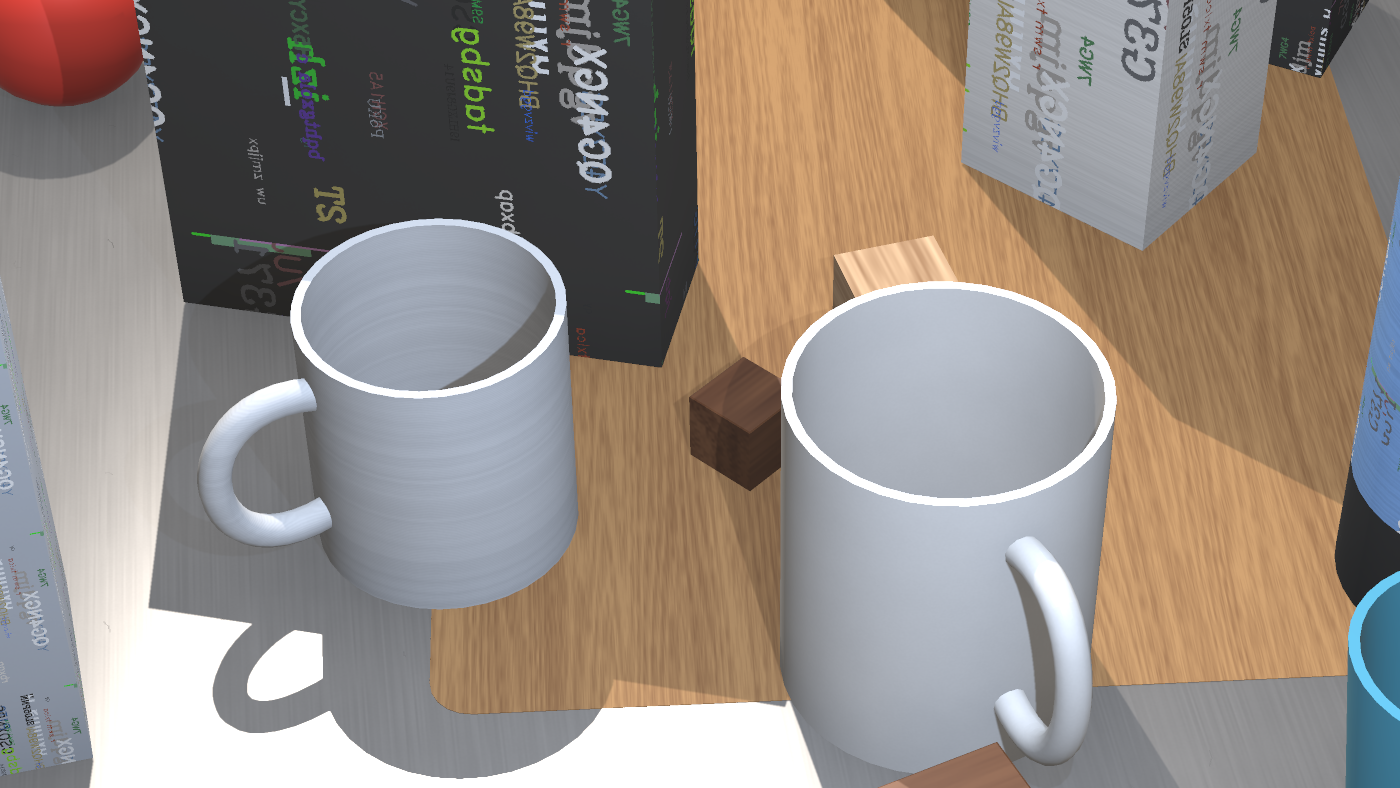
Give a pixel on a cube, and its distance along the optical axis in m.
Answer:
(738,423), 0.945 m

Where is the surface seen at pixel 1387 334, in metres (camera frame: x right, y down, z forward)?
(0.190, -0.016, 0.858)

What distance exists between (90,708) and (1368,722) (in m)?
0.364

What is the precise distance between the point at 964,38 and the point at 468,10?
0.886ft

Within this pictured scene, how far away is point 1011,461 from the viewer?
2.959ft

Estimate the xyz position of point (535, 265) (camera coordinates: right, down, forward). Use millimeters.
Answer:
(-49, -38, 914)

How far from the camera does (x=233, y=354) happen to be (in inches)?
39.79

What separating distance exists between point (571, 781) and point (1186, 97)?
318 mm

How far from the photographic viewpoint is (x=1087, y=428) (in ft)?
2.825

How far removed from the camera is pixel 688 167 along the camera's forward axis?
3.279 ft

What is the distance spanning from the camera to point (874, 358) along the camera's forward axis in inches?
34.60

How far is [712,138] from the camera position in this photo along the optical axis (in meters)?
1.092

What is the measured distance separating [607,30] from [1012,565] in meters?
0.213

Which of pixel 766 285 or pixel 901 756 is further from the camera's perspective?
pixel 766 285

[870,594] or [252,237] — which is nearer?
[870,594]

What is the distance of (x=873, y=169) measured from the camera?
1078 millimetres

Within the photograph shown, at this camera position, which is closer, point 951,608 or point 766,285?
point 951,608

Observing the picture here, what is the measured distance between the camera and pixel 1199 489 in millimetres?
957
